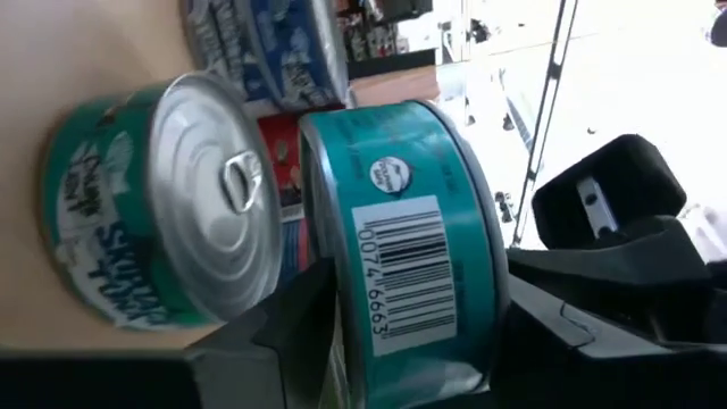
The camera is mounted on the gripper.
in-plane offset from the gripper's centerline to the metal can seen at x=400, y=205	left: 0.3 centimetres, up: 3.0 centimetres
